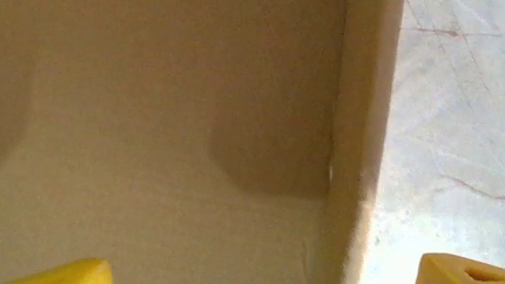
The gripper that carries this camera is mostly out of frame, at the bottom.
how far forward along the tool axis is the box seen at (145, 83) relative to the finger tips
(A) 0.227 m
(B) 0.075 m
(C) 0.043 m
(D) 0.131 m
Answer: B
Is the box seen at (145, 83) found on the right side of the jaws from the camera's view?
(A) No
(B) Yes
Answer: A
